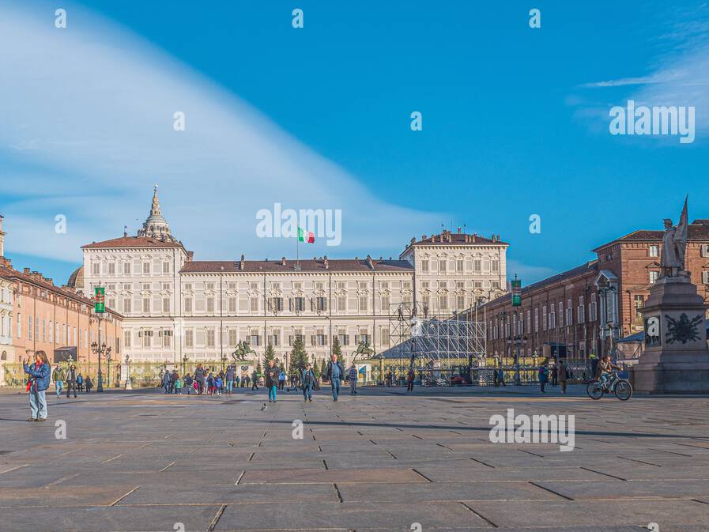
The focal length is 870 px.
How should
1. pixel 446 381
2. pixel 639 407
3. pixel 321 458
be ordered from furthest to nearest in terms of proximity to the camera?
pixel 446 381 > pixel 639 407 > pixel 321 458

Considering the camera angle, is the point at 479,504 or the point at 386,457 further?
the point at 386,457

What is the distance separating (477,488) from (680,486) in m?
1.72

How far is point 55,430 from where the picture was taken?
16.5 meters

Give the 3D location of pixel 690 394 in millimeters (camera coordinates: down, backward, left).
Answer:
(4149, -28791, -10790)

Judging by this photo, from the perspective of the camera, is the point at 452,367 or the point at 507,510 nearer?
the point at 507,510

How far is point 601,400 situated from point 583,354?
163 feet

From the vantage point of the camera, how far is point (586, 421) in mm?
17119

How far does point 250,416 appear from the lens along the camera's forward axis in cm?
2191

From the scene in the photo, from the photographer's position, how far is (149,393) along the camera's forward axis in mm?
54969

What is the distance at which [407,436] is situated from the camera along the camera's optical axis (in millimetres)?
13924

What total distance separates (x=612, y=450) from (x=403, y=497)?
4.91 metres

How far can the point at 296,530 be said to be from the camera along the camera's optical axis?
552 cm

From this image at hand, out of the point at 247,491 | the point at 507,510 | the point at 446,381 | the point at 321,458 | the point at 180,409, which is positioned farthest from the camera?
the point at 446,381

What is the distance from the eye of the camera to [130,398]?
40.4 meters

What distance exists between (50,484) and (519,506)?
4.40m

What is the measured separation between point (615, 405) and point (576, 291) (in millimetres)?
57824

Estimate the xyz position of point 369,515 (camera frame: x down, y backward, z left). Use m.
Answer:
(1.75, -6.12, -0.10)

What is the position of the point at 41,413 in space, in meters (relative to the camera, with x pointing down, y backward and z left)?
(3.37, -19.43, 7.13)

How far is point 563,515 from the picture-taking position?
6058 mm

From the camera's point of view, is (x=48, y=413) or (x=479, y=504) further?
(x=48, y=413)

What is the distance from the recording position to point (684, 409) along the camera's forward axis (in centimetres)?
2083

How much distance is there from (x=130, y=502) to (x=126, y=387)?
69901 millimetres
